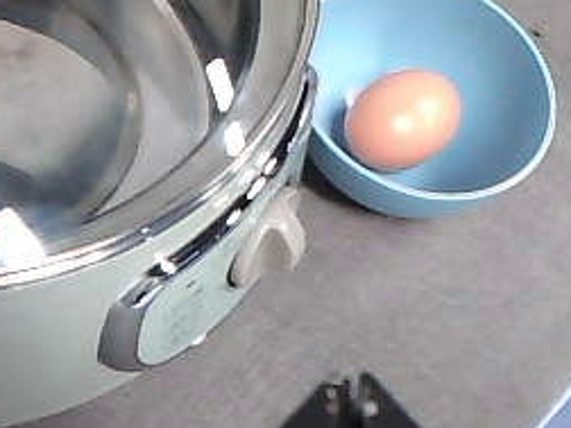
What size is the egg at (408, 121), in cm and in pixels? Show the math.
Real span ~ 5.1 cm
Edge pixels: (345, 121), (458, 121)
Apparent span = 458 - 345 = 113 px
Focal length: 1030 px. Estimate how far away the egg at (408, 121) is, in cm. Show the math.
Distance from the camera = focal length * real span / apparent span = 1030 * 5.1 / 113 = 46.5 cm
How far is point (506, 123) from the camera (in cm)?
45.5
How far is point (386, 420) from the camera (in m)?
0.114
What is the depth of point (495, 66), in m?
0.466
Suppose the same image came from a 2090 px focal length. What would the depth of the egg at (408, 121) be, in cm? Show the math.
Distance from the camera = focal length * real span / apparent span = 2090 * 5.1 / 113 = 94.3 cm
